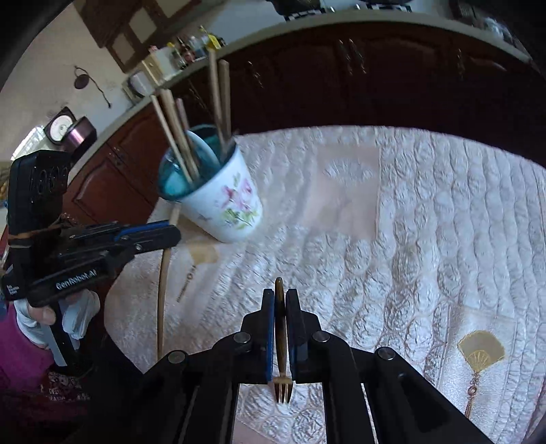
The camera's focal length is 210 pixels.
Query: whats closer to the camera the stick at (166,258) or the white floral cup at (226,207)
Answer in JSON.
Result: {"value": "stick"}
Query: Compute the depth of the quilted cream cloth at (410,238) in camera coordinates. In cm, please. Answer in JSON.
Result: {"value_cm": 20.6}
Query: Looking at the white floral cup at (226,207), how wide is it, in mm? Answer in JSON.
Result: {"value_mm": 92}
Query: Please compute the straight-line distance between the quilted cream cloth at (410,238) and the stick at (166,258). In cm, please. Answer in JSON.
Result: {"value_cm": 26.5}
